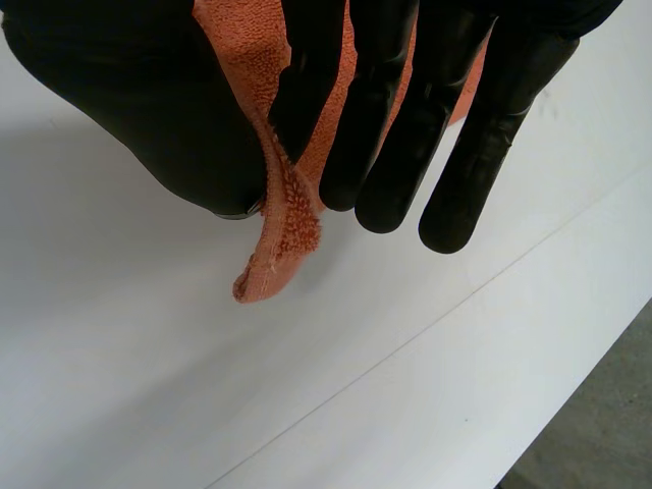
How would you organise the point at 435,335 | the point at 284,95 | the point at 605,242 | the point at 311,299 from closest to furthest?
the point at 284,95 < the point at 311,299 < the point at 435,335 < the point at 605,242

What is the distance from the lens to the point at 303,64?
139 mm

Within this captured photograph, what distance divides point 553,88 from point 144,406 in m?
0.376

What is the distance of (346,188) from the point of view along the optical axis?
0.453ft

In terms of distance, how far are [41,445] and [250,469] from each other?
0.088 metres

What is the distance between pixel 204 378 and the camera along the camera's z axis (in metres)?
0.184

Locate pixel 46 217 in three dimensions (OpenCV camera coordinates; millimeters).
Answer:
(-110, -9, 158)

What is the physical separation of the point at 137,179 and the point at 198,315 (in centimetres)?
6.6

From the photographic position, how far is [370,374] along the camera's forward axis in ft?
0.747

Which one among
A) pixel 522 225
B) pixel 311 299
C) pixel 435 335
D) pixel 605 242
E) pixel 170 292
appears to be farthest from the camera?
pixel 605 242

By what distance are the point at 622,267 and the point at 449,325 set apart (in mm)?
239

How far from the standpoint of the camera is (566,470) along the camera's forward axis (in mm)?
984

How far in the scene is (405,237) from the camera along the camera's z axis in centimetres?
24.7

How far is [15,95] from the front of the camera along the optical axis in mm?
157

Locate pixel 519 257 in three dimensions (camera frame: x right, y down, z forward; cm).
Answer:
(14.7, 1.2, 30.0)

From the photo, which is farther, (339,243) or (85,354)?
(339,243)

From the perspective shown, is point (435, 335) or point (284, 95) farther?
point (435, 335)

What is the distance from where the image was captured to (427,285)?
252 millimetres

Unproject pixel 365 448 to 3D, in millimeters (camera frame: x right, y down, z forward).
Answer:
(24, 116, 223)

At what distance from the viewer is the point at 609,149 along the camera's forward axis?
0.382m

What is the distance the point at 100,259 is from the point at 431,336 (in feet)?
0.622

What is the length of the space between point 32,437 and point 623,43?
574mm
